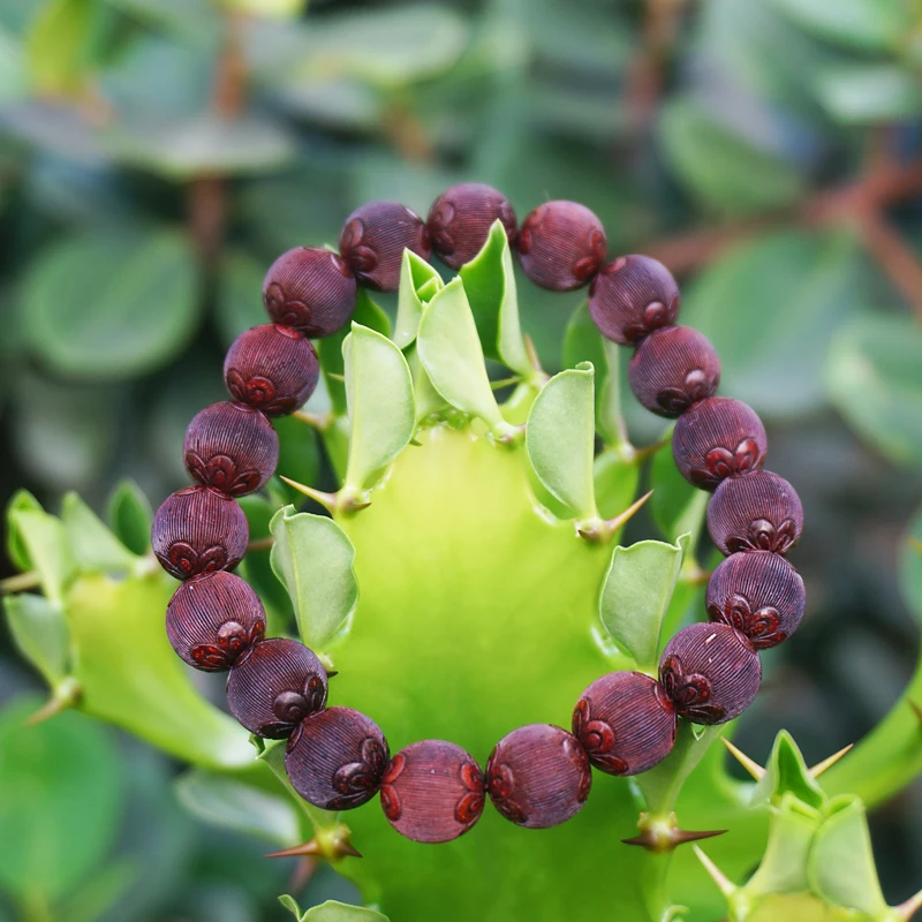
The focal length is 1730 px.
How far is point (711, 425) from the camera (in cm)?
22.6
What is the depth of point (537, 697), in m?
0.221
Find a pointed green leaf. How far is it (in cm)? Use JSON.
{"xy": [376, 403], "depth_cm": 21.5}
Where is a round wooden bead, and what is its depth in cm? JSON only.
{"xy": [710, 672], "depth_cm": 20.3}
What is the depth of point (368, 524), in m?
0.220
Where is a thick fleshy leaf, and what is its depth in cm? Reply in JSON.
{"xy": [315, 572], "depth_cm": 20.8}
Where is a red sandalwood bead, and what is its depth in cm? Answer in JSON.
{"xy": [625, 723], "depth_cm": 20.2}
